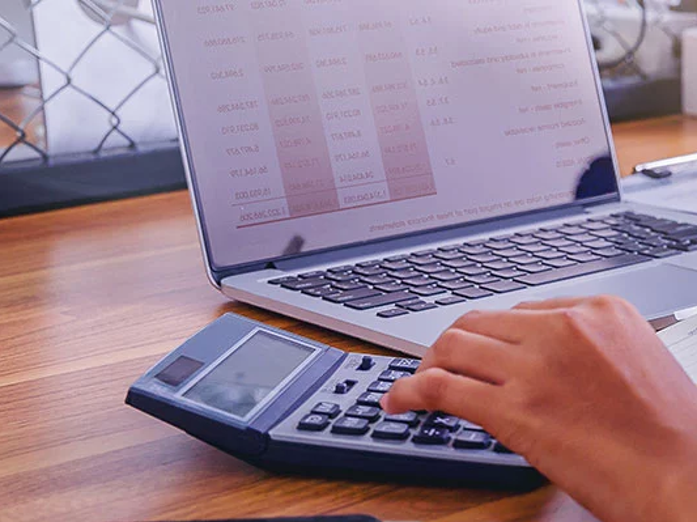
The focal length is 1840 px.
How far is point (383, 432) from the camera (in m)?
0.744
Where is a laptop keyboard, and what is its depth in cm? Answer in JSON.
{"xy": [501, 262], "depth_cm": 99.3}
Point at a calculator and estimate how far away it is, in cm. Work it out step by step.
Position in the image: (317, 411)
Edge pixels: (154, 368), (542, 479)
Apparent size = sqrt((542 - 154)^2 + (479 - 368)^2) = 404 px
True size ≈ 16.6 cm
Distance from the camera = focal length * true size / apparent size = 1840 * 16.6 / 404 = 75.6 cm
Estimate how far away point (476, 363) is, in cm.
74.0
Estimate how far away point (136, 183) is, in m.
1.266
